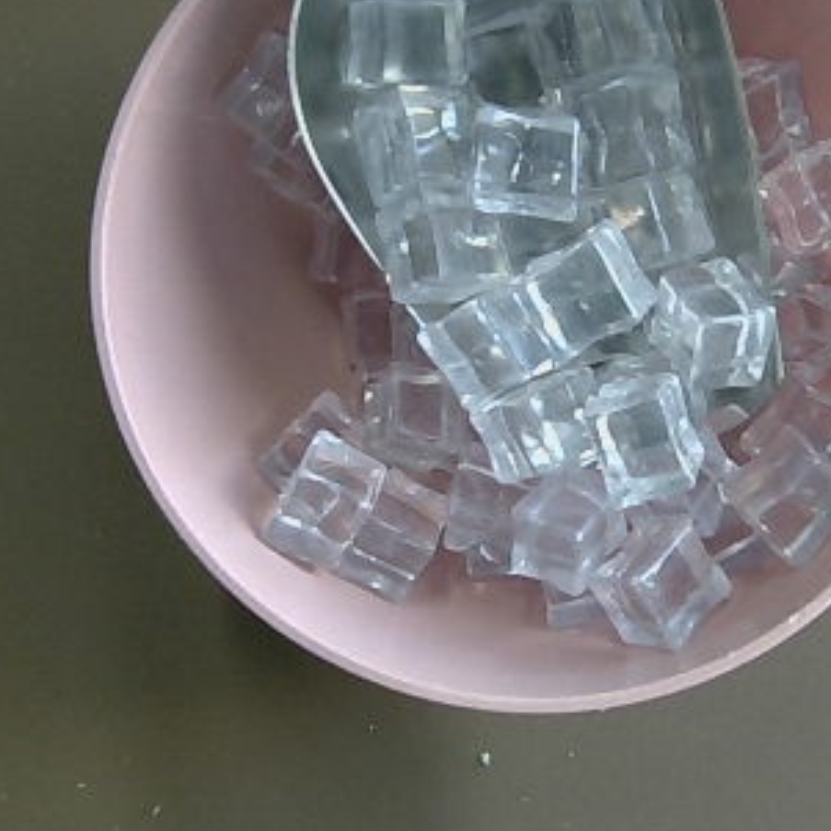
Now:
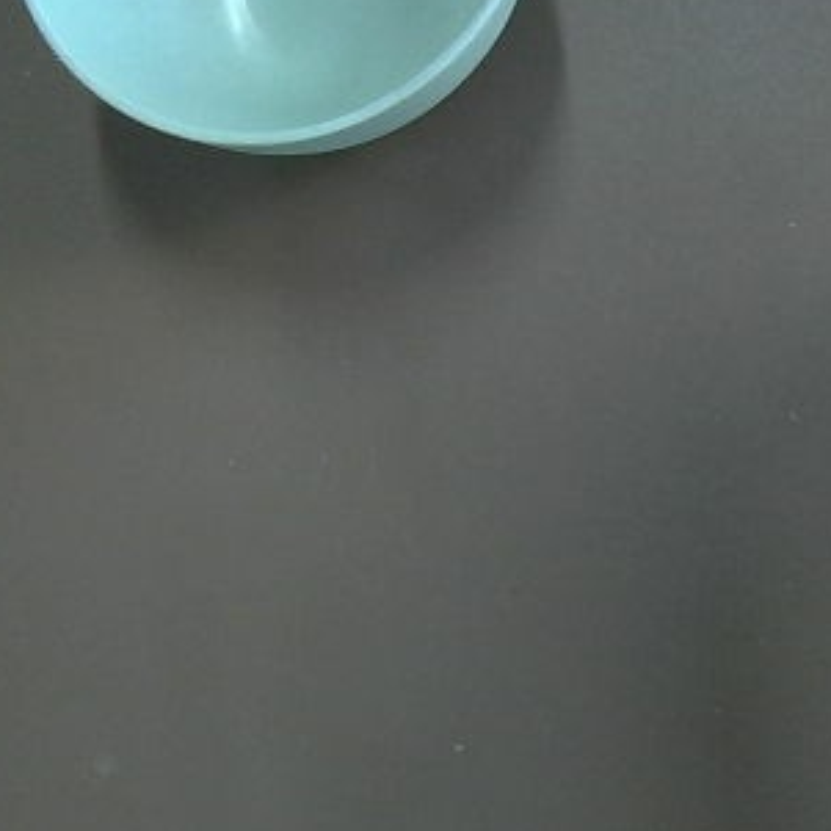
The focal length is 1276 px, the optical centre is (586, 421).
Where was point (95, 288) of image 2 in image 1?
out of view
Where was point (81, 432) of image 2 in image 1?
out of view
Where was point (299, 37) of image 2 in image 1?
out of view
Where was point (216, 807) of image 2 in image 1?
out of view
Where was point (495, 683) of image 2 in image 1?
out of view
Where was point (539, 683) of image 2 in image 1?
out of view
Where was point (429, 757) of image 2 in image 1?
out of view
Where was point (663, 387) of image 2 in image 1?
out of view
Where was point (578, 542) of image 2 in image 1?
out of view
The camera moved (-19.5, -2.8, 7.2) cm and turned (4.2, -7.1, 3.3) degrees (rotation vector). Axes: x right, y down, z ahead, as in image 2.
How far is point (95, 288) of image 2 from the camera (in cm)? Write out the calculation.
Match in image 1: out of view, so can't triangulate
Estimated depth ~ 36.4 cm
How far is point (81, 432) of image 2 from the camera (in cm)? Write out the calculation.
Match in image 1: out of view, so can't triangulate
Estimated depth ~ 36.1 cm
